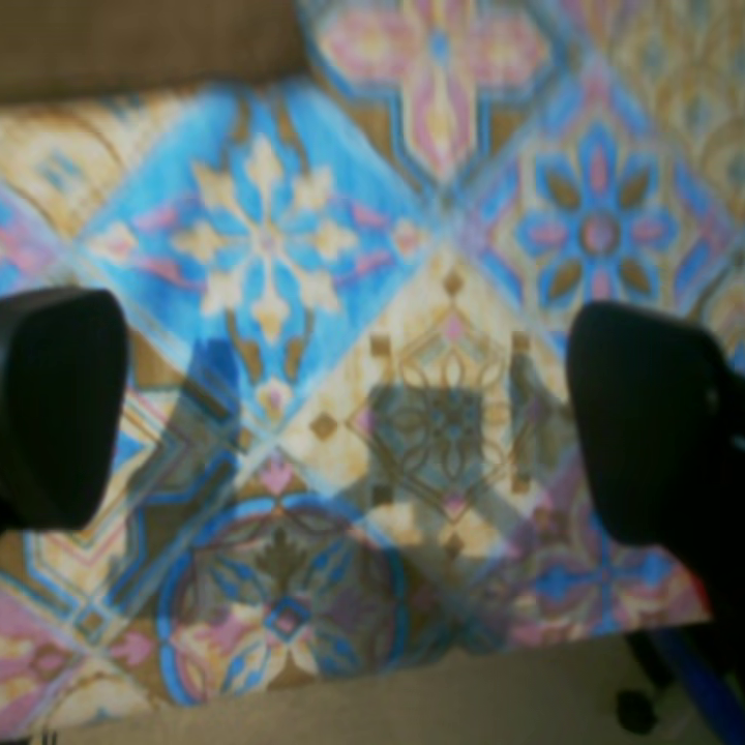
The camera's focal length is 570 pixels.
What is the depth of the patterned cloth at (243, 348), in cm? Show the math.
True size ≈ 20.1 cm
Endpoints: (199, 88), (301, 683)
Size in pixels = sqrt((301 - 199)^2 + (683 - 88)^2) = 604 px
Distance = focal length * true size / size in pixels = 570 * 20.1 / 604 = 19.0 cm
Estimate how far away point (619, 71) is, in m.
0.21
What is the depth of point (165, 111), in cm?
17.7
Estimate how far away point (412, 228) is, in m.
0.20
